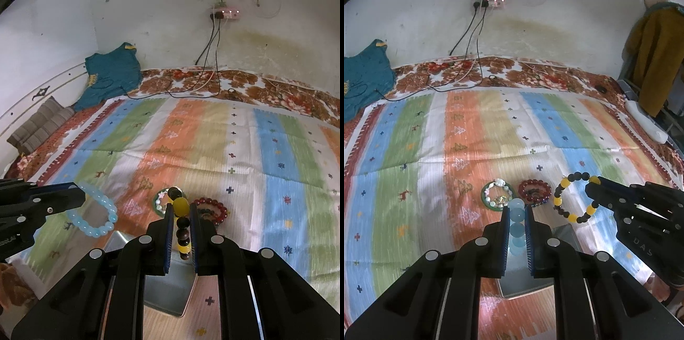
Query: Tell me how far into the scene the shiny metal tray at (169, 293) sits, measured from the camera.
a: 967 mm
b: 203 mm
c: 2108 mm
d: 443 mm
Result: b
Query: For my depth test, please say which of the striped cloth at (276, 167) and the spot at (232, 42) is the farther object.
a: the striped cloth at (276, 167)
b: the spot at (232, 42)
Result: b
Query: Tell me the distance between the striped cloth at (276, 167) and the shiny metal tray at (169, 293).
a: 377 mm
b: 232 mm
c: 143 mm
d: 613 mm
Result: a
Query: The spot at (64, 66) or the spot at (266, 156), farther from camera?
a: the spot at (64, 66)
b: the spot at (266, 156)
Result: a
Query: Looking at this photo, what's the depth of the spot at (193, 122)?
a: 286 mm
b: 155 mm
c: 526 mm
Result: c
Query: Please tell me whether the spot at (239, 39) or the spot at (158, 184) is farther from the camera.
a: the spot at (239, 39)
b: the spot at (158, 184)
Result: a
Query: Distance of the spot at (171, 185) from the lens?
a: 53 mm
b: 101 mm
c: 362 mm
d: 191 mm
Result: c
